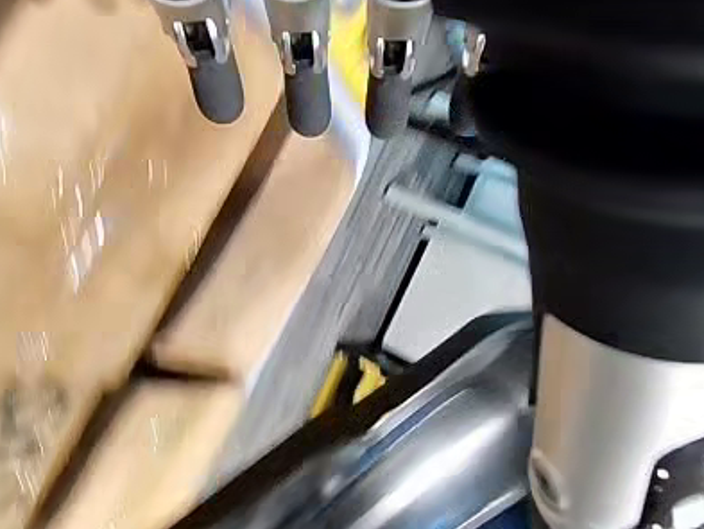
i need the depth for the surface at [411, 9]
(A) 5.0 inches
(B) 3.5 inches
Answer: A
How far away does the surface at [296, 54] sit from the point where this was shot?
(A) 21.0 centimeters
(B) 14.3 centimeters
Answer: B
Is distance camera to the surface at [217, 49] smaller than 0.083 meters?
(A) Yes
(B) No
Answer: B
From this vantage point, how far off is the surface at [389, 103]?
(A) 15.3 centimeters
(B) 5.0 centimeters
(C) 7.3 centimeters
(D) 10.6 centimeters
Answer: A
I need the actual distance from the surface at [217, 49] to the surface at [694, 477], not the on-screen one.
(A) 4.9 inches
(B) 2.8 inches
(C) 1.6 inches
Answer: A
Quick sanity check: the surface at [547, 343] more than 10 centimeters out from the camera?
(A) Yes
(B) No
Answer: B
